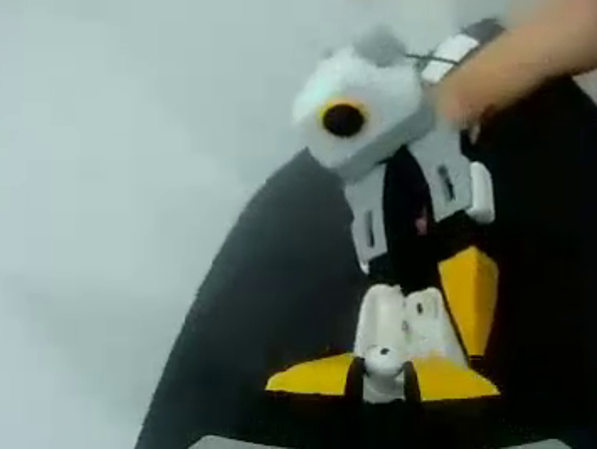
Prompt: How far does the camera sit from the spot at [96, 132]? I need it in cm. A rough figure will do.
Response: about 66 centimeters

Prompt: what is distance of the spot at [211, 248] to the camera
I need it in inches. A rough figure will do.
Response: about 30 inches

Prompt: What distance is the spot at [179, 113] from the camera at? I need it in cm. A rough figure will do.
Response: about 83 centimeters

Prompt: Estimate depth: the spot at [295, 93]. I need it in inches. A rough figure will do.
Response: about 28 inches

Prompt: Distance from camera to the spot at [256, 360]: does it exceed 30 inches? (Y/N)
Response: N

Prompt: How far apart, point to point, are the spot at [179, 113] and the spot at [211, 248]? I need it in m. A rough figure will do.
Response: about 0.34 meters

